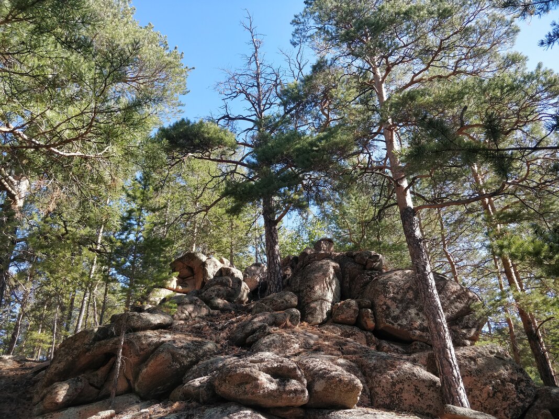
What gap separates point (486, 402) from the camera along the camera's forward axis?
7523mm

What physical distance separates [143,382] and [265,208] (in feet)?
19.6

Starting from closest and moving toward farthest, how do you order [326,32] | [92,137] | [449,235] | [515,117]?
[92,137] < [515,117] < [326,32] < [449,235]

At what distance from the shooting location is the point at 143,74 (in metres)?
14.2

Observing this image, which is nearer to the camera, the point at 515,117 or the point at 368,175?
the point at 515,117

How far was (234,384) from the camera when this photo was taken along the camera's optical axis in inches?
251

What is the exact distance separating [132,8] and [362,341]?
16.7m

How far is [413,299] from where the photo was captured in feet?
33.2

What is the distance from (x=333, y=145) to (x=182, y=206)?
13.5 metres

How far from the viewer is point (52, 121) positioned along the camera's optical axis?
722 cm

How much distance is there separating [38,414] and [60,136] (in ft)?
20.5

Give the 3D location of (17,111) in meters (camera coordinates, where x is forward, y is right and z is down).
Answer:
(7.20, -5.18, -1.94)

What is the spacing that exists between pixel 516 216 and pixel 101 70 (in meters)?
9.24

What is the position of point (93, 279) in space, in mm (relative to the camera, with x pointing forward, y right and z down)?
(12594, -6422, 2409)

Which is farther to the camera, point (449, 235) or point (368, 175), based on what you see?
point (449, 235)

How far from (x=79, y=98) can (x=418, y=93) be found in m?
7.90

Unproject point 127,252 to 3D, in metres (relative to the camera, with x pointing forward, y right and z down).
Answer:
(9.80, -4.09, 1.16)

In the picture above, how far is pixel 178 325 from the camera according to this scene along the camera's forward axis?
10.2m

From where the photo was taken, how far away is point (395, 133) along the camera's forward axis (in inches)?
463

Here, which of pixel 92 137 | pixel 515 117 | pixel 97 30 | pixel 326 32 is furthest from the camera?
pixel 326 32

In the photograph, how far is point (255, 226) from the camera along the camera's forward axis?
2133 cm

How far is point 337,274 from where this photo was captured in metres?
11.7
